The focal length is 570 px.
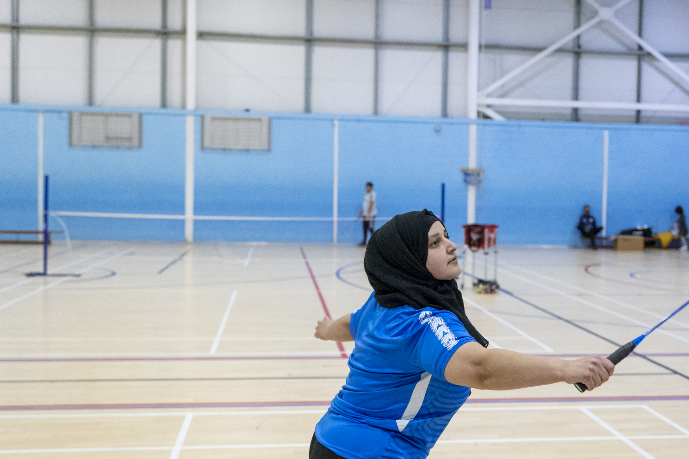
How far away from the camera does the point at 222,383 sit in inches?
186

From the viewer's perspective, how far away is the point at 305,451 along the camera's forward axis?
11.5 ft

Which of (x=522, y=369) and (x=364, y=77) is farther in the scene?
(x=364, y=77)

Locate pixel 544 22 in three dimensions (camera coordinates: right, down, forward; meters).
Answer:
(6.27, -6.48, 17.73)

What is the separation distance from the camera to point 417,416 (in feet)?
5.55

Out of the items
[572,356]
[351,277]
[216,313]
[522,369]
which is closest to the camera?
[522,369]

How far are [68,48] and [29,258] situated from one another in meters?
6.88

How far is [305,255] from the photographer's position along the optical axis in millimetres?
14328

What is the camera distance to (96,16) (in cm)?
1642

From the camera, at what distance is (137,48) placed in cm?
1653

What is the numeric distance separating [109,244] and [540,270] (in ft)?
38.0

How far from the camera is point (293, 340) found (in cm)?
616

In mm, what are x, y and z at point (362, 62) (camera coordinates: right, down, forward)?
(538, -5120, 17344)

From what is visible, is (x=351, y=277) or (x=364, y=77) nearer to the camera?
(x=351, y=277)

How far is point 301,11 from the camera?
55.9 feet

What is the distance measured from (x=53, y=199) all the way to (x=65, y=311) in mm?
10227

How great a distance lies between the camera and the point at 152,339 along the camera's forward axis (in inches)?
240

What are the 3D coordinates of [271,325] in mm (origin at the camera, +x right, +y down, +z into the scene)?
(-885, 1164, 6879)

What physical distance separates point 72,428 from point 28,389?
1.00 m

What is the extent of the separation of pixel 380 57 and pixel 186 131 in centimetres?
628

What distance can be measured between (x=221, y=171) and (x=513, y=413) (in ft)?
45.7

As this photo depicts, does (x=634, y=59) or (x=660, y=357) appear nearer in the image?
(x=660, y=357)

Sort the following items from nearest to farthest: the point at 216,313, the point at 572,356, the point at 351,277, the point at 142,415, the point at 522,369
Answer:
the point at 522,369, the point at 142,415, the point at 572,356, the point at 216,313, the point at 351,277
